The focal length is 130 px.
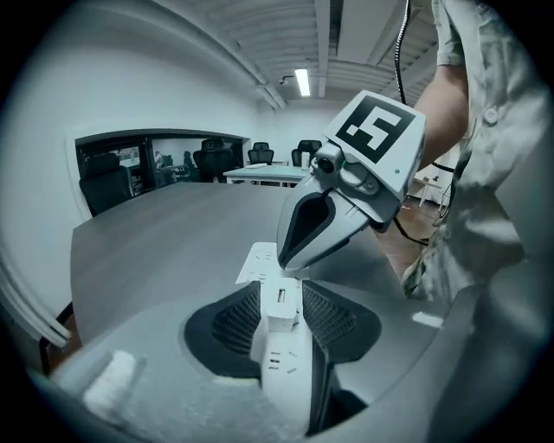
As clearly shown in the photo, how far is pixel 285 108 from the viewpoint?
3.029 meters

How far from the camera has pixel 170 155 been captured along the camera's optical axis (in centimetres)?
141.8

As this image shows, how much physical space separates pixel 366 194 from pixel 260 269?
5.42 inches

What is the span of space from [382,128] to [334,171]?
0.055m

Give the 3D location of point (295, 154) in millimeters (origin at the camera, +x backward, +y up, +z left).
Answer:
(-1614, 850, -233)

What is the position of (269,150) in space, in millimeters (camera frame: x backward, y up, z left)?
(-2319, 1309, 157)

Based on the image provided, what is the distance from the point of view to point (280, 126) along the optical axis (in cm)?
327.4

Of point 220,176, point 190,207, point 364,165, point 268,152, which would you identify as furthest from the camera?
point 268,152

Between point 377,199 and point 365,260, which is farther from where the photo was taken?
point 365,260

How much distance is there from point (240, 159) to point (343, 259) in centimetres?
369.8

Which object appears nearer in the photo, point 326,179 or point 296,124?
point 326,179

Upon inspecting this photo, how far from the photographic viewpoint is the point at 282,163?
2918 millimetres

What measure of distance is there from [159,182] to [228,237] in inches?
75.63

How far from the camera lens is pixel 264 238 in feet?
0.865

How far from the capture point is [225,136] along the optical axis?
232.0 cm

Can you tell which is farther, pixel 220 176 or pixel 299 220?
pixel 220 176

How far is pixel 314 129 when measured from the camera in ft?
10.149

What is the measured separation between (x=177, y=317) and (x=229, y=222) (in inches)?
9.25

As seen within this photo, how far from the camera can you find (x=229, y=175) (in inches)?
45.02

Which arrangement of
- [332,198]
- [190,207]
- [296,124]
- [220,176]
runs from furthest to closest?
1. [296,124]
2. [220,176]
3. [190,207]
4. [332,198]

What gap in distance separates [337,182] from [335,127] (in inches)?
2.12

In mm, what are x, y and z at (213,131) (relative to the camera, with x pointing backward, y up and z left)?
(-1861, 1487, 1102)

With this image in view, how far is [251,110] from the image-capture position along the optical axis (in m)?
2.741
